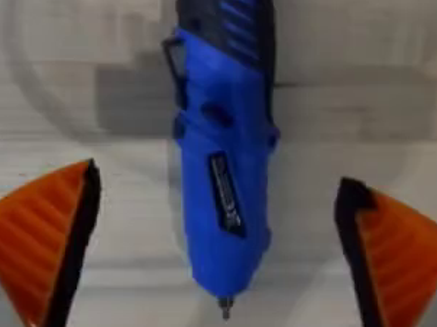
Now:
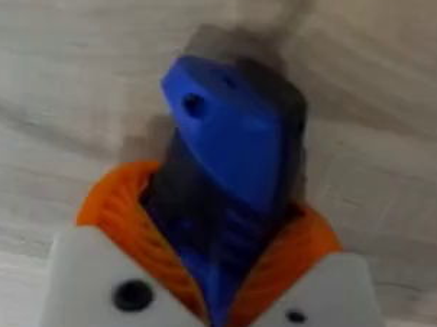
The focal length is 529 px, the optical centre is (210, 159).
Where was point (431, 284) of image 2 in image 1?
[377, 102]
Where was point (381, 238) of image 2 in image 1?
[328, 67]
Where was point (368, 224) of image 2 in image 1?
[315, 58]
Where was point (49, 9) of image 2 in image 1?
out of view
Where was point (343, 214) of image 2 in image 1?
[295, 53]
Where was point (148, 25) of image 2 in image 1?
out of view
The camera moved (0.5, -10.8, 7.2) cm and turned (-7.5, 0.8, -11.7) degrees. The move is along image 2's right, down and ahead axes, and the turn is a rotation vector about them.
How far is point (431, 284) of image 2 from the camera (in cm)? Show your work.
In image 1: (377, 102)
Lens distortion: small
Without the rotation = (377, 102) rotated by (7.5, -0.8, 11.7) degrees = (387, 67)
Disparity in y = 67 - 284 = -217 px
Pixels from centre = 67 - 159 = -92 px
Depth = (focal length * move down - pixels from centre * move ahead) / disparity = (529 * (-10.8) - (-92) * 7.2) / (-217) = (-5713.2 - (-662.4)) / (-217) = -5050.8 / (-217) = 23.3 cm
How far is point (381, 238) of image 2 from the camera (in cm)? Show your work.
In image 1: (328, 67)
Lens distortion: small
Without the rotation = (328, 67) rotated by (7.5, -0.8, 11.7) degrees = (347, 21)
Disparity in y = 21 - 238 = -217 px
Pixels from centre = 21 - 159 = -138 px
Depth = (focal length * move down - pixels from centre * move ahead) / disparity = (529 * (-10.8) - (-138) * 7.2) / (-217) = (-5713.2 - (-993.6)) / (-217) = -4719.6 / (-217) = 21.7 cm
